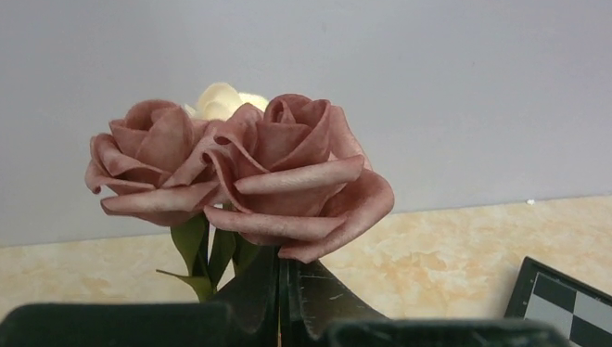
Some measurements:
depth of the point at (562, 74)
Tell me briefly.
Roughly 448 millimeters from the viewpoint.

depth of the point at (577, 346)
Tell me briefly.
Roughly 339 millimeters from the viewpoint.

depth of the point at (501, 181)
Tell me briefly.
Roughly 517 millimeters from the viewpoint.

